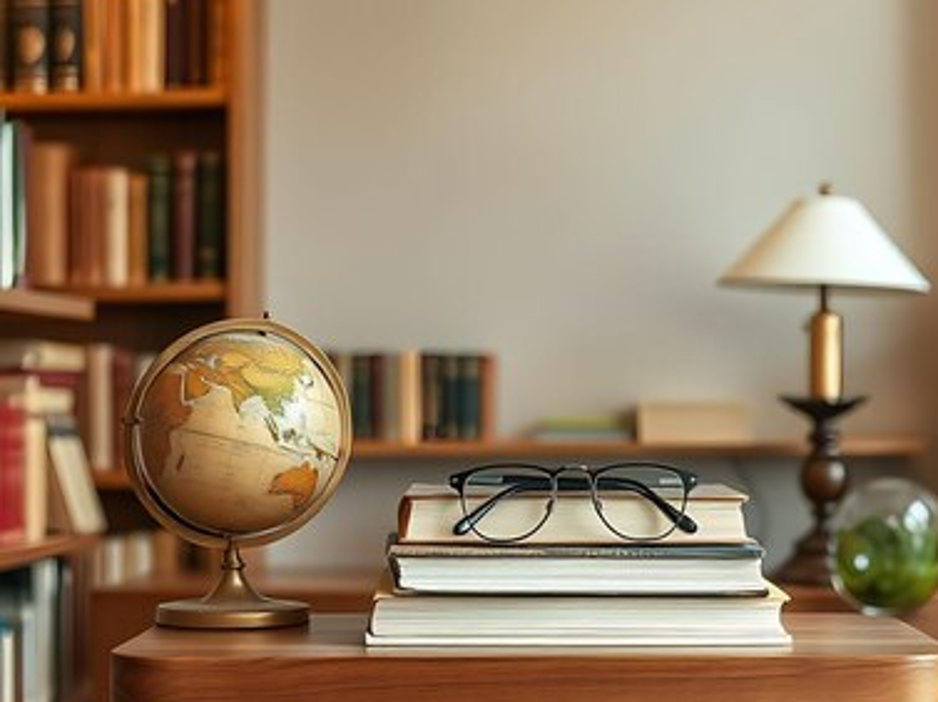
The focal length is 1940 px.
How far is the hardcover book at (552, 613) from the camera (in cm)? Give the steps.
Endpoints: (367, 621), (782, 615)
Real size: about 32.3 cm
Size in the image = sqrt((782 - 367)^2 + (621 - 615)^2) = 415 px
Depth = focal length * real size / size in the image = 1940 * 32.3 / 415 = 151.0 cm
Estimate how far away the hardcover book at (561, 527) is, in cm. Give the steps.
Endpoints: (397, 517), (743, 514)
Real size: about 27.7 cm
Size in the image = sqrt((743 - 397)^2 + (517 - 514)^2) = 346 px
Depth = focal length * real size / size in the image = 1940 * 27.7 / 346 = 155.3 cm
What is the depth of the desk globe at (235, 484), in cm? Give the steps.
Endpoints: (241, 318), (241, 631)
Real size: about 26.5 cm
Size in the image = 631 - 318 = 313 px
Depth = focal length * real size / size in the image = 1940 * 26.5 / 313 = 164.2 cm
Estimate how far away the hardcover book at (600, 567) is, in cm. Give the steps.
Endpoints: (390, 569), (763, 569)
Real size: about 29.2 cm
Size in the image = 763 - 390 = 373 px
Depth = focal length * real size / size in the image = 1940 * 29.2 / 373 = 151.9 cm
